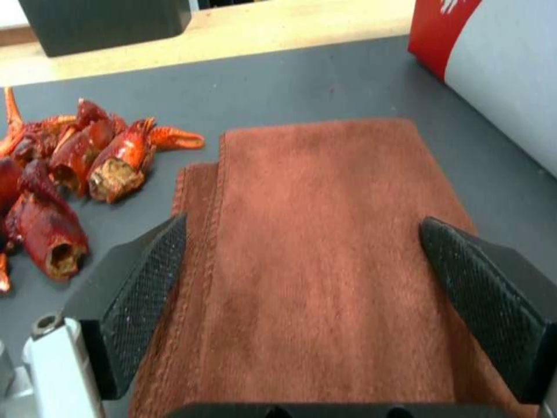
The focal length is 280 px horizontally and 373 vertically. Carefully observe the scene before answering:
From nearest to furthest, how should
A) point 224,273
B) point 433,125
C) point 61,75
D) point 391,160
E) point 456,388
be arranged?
point 456,388
point 224,273
point 391,160
point 433,125
point 61,75

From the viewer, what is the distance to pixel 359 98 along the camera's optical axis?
0.257 meters

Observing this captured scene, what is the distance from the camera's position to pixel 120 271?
83 millimetres

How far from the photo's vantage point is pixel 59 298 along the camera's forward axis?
0.149m

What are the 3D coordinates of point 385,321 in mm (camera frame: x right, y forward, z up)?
(40, 105, -31)

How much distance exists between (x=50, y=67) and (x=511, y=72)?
0.594 metres

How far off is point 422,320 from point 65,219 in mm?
188

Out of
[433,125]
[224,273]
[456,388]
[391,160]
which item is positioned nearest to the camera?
[456,388]

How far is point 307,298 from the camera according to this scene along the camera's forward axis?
115 mm

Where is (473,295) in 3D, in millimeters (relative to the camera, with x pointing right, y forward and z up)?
(63, 92, -21)

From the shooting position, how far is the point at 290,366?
0.099 meters

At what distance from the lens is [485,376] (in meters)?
0.094

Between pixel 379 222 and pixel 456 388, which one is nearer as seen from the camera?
pixel 456 388

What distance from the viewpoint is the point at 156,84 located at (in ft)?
1.114

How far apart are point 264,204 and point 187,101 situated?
0.632 ft

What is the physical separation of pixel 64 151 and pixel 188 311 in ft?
0.485

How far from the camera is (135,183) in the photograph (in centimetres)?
19.5

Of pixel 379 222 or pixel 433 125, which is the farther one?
pixel 433 125

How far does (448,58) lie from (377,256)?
17.0 cm

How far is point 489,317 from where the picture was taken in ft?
0.279

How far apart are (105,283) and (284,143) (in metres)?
0.122

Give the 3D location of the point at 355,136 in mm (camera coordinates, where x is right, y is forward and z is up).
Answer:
(48, 179, 35)

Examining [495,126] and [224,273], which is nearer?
[224,273]
